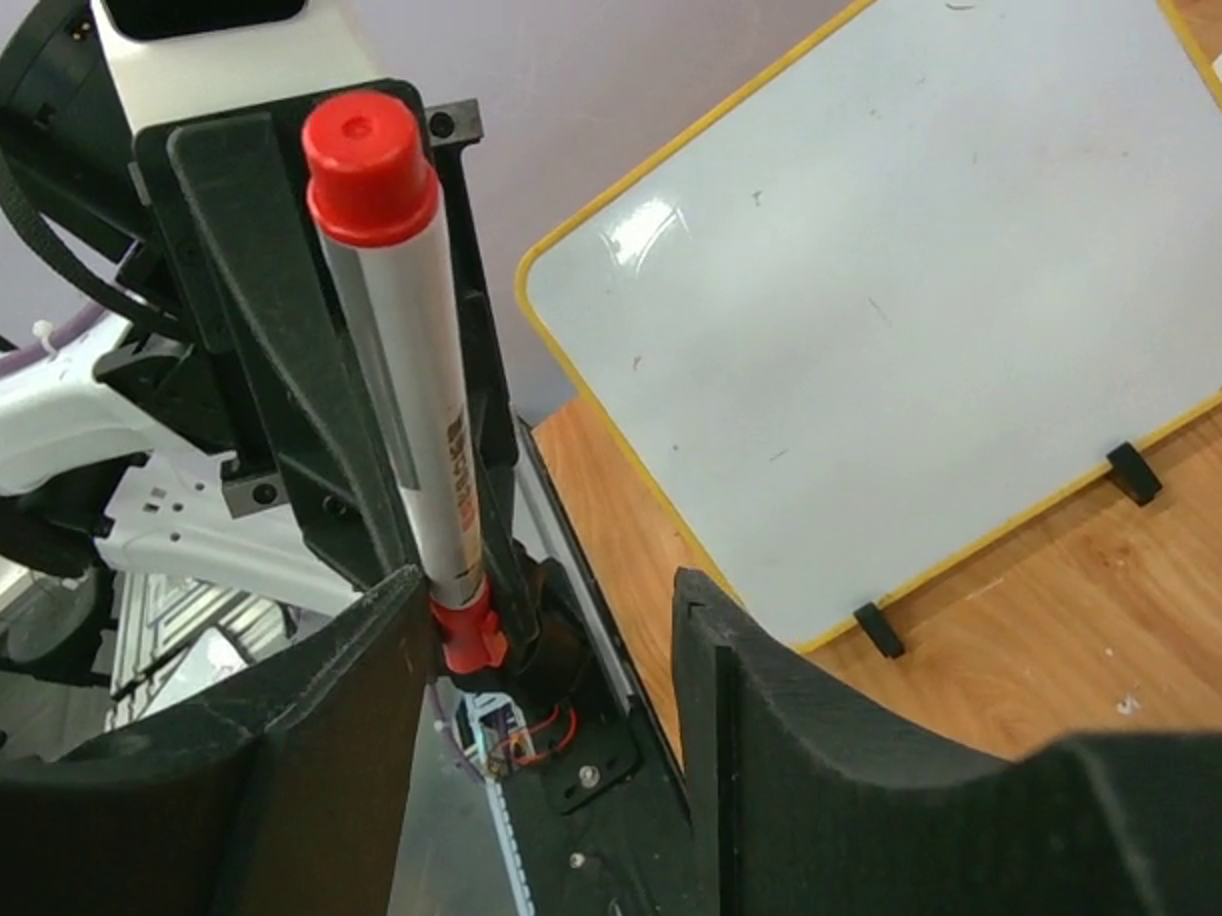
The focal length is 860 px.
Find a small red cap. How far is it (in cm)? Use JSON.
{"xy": [371, 171], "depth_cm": 6.5}
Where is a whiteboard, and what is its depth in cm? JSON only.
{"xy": [961, 261], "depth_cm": 44.9}
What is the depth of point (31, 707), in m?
2.61
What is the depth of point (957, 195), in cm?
44.3
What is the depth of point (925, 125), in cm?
43.7
